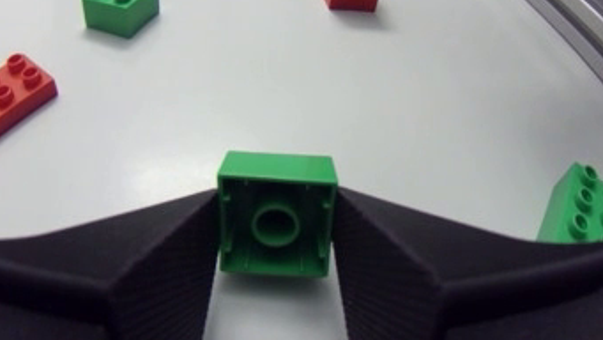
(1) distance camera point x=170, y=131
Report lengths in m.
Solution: 0.154 m
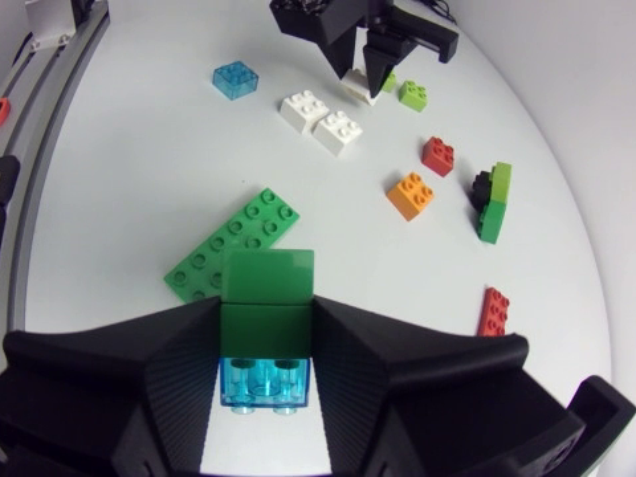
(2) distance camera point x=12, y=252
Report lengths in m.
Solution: 0.115 m
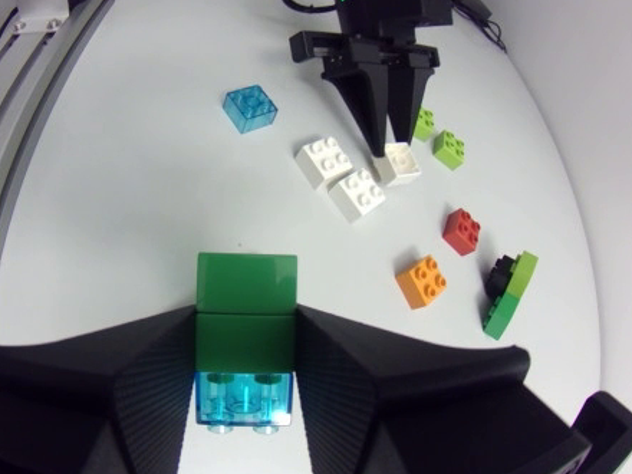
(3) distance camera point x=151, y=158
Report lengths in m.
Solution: 0.209 m
